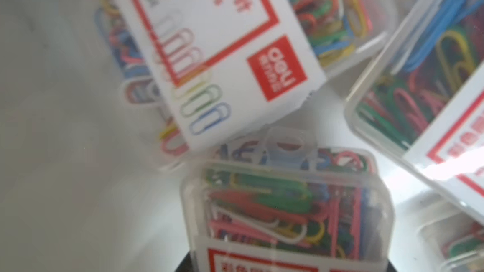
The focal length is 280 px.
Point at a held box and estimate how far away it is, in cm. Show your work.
Pixel: (286, 232)
Edges: (190, 252), (388, 252)
Size in pixels = 388 - 190 = 198 px
Physical size ~ 5.0 cm
Distance = focal length * physical size / size in pixels = 280 * 5.0 / 198 = 7.1 cm
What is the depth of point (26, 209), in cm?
12.9
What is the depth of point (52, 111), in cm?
11.2
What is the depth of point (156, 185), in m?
0.119
